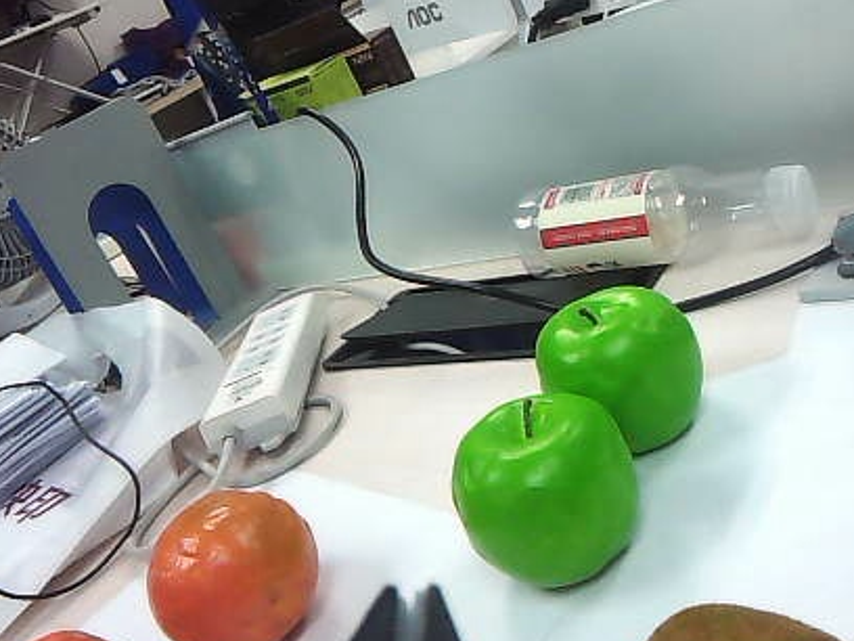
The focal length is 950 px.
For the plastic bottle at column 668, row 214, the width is 0.061 metres.
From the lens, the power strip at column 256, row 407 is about 0.629 metres away.
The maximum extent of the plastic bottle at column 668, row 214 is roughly 0.207 metres.
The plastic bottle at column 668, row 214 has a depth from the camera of 0.619 metres.
